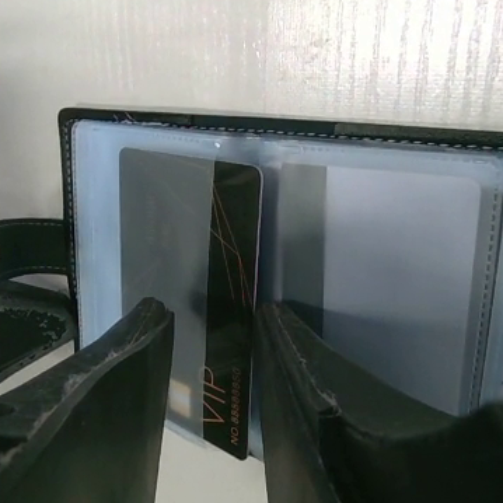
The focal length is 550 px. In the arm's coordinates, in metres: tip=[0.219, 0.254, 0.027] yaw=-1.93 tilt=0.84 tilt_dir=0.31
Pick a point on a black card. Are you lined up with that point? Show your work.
Black card: pixel (189, 212)
Spot straight below the gripper: (224, 317)
Gap right in the image ≈ -0.012 m
Gap up in the image ≈ 0.029 m
Image right, in the arm's axes = (cos(yaw), sin(yaw)) = (cos(-1.93), sin(-1.93)) = (-0.352, -0.936)
Image up, in the arm's axes = (-sin(yaw), cos(yaw)) = (0.936, -0.352)
Move = gap right × image right + gap up × image up = -0.012 × (-0.352, -0.936) + 0.029 × (0.936, -0.352) = (0.031, 0.001) m
New position = tip + move = (0.219, 0.254) + (0.031, 0.001) = (0.250, 0.255) m
Length of the move = √(0.031² + 0.001²) = 0.031 m
Lined up (within 0.02 m)? 0.031 ≥ 0.02, so no
